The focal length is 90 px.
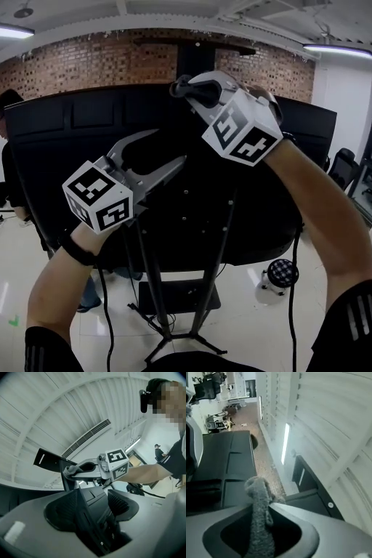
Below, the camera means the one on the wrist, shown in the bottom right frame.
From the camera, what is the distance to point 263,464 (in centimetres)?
332.0

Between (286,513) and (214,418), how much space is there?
4.756 meters

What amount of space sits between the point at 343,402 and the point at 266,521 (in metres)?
1.493

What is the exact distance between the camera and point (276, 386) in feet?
8.755

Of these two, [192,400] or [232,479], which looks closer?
[232,479]

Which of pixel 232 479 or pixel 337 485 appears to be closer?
pixel 232 479

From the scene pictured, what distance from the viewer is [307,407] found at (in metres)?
1.662

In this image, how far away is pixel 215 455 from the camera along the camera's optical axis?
13.37 inches

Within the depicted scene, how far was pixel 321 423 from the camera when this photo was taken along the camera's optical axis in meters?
1.446

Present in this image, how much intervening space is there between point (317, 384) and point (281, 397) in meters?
1.737

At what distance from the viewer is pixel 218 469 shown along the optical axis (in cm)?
29.1

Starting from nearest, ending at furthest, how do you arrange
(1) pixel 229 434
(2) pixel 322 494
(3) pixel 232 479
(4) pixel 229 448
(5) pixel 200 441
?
(5) pixel 200 441, (2) pixel 322 494, (3) pixel 232 479, (4) pixel 229 448, (1) pixel 229 434

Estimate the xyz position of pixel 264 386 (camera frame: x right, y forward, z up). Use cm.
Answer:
(-60.3, 359.6, 388.4)

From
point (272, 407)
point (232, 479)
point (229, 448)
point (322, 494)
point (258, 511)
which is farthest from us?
point (272, 407)

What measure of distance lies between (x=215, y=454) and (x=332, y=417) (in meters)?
1.536

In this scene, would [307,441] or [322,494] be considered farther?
[307,441]

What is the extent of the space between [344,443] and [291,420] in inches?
62.17

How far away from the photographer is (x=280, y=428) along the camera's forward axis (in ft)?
10.764

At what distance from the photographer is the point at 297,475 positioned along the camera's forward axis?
0.257m

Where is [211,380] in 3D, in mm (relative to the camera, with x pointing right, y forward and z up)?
(-1612, 1356, 2090)

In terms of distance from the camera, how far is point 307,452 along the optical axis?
2057 mm

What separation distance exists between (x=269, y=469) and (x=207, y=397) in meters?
2.872

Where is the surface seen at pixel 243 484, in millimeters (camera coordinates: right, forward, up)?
(-111, 278, -64)
